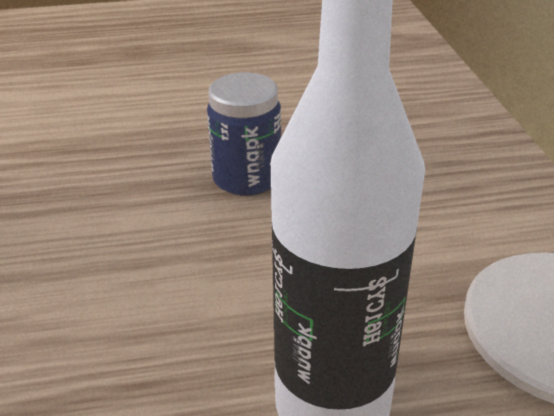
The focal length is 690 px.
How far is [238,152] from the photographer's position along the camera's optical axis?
59.8 centimetres

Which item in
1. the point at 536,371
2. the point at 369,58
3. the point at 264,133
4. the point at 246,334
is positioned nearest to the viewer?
the point at 369,58

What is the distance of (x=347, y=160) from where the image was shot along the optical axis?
30.5 cm

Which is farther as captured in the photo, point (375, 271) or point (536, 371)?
point (536, 371)

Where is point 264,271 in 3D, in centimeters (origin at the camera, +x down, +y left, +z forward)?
(5.1, 1.0, 55.2)

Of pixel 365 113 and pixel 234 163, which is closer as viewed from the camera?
pixel 365 113

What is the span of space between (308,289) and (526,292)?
0.236 m

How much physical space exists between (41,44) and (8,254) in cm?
43.1

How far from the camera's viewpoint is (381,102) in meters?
0.302

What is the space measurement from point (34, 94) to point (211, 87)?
304mm

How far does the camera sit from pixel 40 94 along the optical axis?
79.8cm

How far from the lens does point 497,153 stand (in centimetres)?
68.6

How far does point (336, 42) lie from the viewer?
0.948ft

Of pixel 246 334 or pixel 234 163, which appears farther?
pixel 234 163

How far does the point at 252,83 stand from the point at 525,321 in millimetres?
296

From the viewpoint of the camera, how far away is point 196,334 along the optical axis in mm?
499

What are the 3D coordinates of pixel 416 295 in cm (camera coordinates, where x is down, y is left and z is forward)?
(6.8, -10.8, 52.8)

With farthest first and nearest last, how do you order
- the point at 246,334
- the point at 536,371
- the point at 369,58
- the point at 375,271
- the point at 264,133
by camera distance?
1. the point at 264,133
2. the point at 246,334
3. the point at 536,371
4. the point at 375,271
5. the point at 369,58

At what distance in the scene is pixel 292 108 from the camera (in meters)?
0.764

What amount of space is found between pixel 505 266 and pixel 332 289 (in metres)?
0.243

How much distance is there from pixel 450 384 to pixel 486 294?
82 millimetres

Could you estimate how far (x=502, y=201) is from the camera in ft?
2.044

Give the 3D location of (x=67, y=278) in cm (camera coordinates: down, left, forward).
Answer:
(5.6, 16.7, 54.8)
